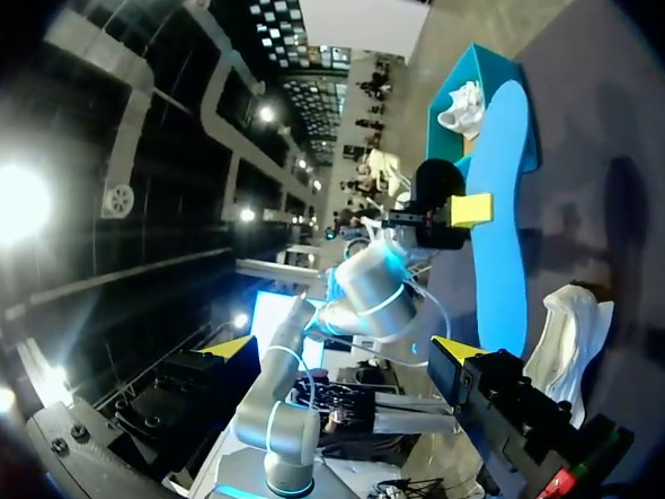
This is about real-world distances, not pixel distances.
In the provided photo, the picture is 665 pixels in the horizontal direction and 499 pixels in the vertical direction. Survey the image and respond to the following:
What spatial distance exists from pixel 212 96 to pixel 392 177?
4.855 meters

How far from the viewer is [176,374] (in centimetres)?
6.3

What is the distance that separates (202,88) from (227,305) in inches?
227.59

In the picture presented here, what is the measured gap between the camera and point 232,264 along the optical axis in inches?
252.65

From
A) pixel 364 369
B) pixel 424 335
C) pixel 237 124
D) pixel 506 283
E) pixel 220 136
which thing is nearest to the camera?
pixel 506 283

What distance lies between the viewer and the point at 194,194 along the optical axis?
15.763ft

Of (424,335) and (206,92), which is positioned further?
(206,92)

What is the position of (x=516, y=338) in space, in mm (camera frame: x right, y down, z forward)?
(127, 62, 120)

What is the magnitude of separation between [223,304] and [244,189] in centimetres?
337.4

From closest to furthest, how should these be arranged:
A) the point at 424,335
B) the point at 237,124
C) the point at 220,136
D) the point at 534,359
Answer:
the point at 534,359 → the point at 424,335 → the point at 220,136 → the point at 237,124

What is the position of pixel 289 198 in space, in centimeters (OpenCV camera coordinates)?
(-138.6, -162.9, 735.2)

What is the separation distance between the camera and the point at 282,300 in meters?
1.975

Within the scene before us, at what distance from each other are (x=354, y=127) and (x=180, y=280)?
6.234 meters

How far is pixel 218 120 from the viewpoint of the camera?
15.683 feet

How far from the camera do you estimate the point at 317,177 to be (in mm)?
7335

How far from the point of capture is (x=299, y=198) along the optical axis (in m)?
7.345

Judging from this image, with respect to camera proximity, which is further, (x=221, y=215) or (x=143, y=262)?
(x=221, y=215)

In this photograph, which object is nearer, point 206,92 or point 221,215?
point 206,92

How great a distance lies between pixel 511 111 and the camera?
12.5cm

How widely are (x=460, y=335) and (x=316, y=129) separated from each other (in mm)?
7718

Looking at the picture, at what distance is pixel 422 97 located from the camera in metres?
3.487

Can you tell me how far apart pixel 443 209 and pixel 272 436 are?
0.478 meters

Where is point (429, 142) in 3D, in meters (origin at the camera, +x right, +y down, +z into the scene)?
(0.314, -0.351, 0.675)
